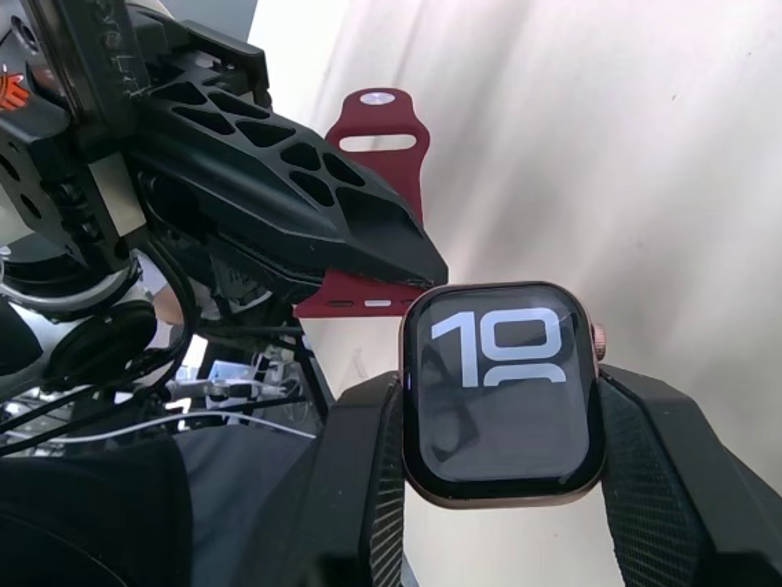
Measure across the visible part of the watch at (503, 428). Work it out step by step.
Physical size ≈ 4.0 cm
Opposite edges: (499, 284), (506, 507)
Size in the image = √((506 − 499)² + (507 − 284)²) = 223 px
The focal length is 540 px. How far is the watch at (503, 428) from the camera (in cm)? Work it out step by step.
Distance = focal length × physical size / size in the image = 540 × 4.0 / 223 = 9.7 cm
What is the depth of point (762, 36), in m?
0.12
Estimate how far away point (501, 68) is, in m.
0.20
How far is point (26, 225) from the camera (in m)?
0.13
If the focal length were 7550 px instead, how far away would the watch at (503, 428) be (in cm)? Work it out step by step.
Distance = focal length × physical size / size in the image = 7550 × 4.0 / 223 = 135.4 cm
